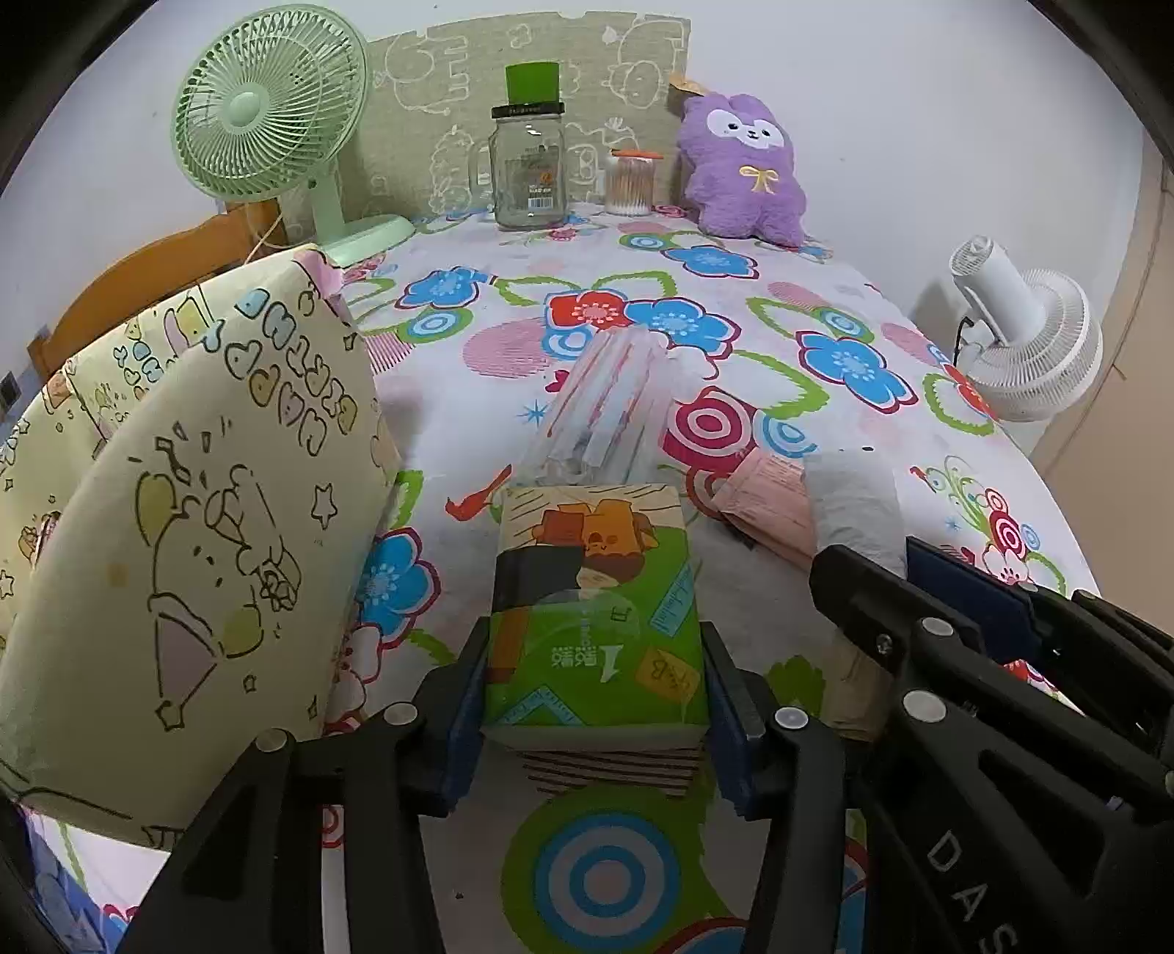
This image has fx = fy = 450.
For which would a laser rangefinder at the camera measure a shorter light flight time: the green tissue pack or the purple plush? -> the green tissue pack
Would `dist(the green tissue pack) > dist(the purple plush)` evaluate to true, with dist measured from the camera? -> no
